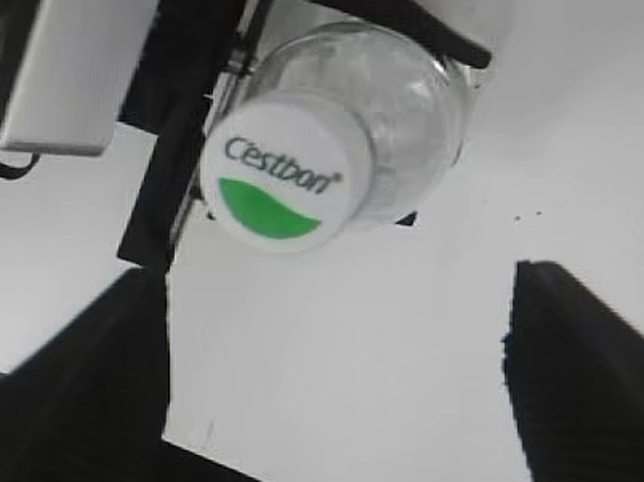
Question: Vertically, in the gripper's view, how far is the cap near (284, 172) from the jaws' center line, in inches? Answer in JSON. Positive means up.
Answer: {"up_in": 0.3}

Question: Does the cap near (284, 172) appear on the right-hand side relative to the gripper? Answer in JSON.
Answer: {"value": false}

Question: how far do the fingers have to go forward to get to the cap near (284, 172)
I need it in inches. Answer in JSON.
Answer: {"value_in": 1.5}

